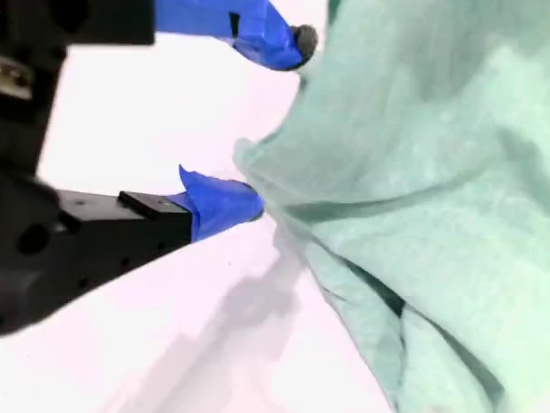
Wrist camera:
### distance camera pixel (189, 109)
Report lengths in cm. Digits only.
29.8

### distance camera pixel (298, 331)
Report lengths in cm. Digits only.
18.5

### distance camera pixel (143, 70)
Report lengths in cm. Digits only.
34.9

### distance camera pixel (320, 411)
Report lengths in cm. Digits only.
16.7

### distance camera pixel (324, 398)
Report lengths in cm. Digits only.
16.8

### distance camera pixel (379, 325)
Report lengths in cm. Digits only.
15.3

